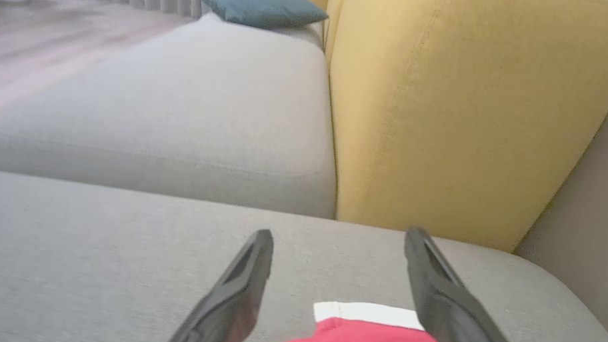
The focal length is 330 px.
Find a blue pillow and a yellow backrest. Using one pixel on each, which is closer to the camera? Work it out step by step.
Blue pillow: pixel (267, 7), depth ≈ 138.0 cm
Yellow backrest: pixel (480, 43), depth ≈ 35.8 cm
Comparison: 35.8 < 138.0
Closer to the camera: yellow backrest
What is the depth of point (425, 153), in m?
0.43
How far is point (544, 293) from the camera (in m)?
0.38
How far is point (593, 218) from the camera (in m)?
0.44
